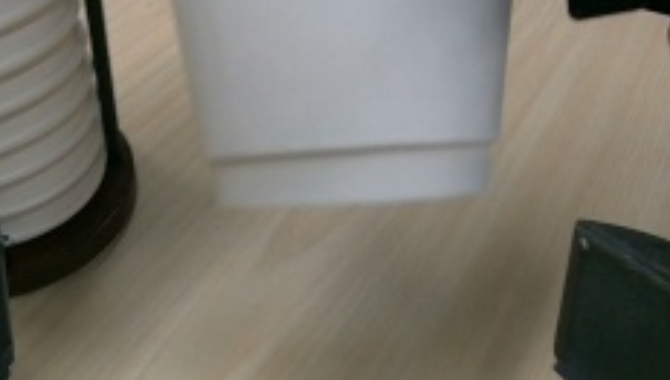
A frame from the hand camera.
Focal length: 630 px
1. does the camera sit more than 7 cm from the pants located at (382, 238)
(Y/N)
I can't find the pants in this picture.
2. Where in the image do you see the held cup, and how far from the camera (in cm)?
(352, 15), 11 cm
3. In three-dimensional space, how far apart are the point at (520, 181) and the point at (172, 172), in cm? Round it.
15 cm.
